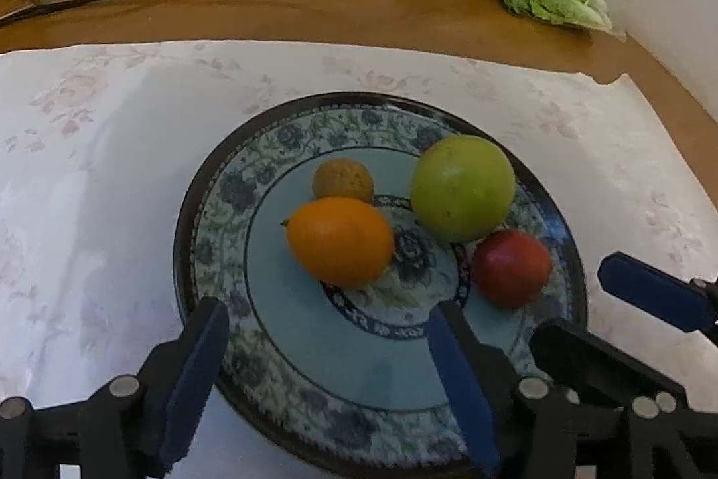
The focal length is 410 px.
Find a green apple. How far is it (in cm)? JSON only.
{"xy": [462, 192], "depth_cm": 15.0}
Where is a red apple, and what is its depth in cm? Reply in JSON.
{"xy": [509, 264], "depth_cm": 14.4}
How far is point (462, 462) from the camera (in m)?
0.11
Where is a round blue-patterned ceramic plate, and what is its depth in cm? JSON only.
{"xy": [326, 369], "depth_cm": 13.4}
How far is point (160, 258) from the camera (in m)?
0.15
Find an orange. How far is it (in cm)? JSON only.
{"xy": [340, 240], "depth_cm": 13.7}
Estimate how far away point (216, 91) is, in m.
0.22
